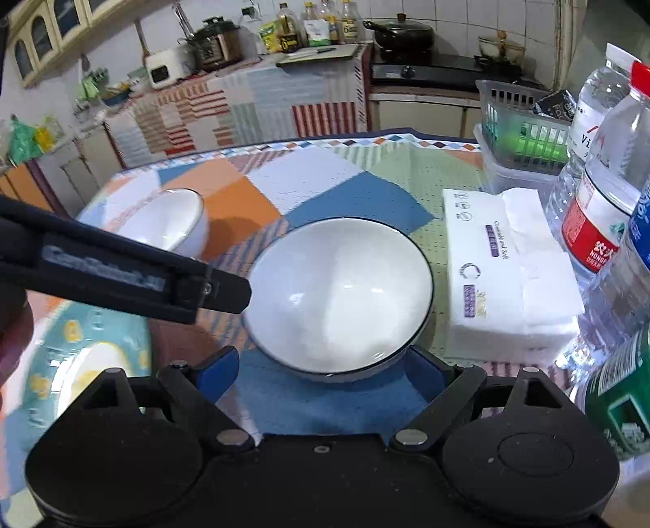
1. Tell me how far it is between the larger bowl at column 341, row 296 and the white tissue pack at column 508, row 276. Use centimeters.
I'd say 11.5 centimetres.
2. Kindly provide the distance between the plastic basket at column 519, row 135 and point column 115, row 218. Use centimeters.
Looks like 56.7 centimetres.
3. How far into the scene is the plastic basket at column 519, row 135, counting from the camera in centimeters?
21.3 centimetres, roughly.
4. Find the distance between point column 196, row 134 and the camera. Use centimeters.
Its depth is about 117.6 centimetres.
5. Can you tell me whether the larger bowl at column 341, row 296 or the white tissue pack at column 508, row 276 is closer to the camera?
The white tissue pack.
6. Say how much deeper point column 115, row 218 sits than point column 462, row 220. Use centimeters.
Approximately 20.5 centimetres.
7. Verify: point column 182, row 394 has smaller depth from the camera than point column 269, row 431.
yes
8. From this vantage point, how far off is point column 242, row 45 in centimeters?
110.6 centimetres or so.
